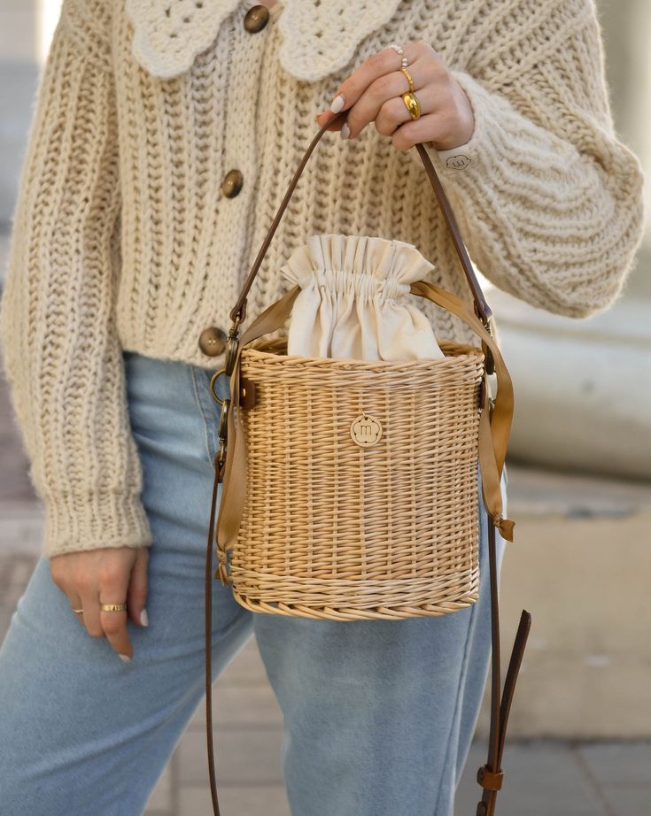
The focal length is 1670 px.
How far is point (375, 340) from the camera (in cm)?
125.0
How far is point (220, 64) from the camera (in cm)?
135.3
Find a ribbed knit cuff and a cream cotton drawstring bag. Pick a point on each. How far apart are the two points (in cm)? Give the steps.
Ribbed knit cuff: pixel (94, 522), depth: about 137.9 cm
Cream cotton drawstring bag: pixel (358, 299), depth: about 126.1 cm
Offset across the image: about 27.9 cm
Depth offset = 137.9 - 126.1 = 11.8 cm
Distance = sqrt(offset across the image^2 + depth offset^2) = sqrt(27.9^2 + 11.8^2) = 30.3 cm
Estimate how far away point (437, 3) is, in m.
1.341
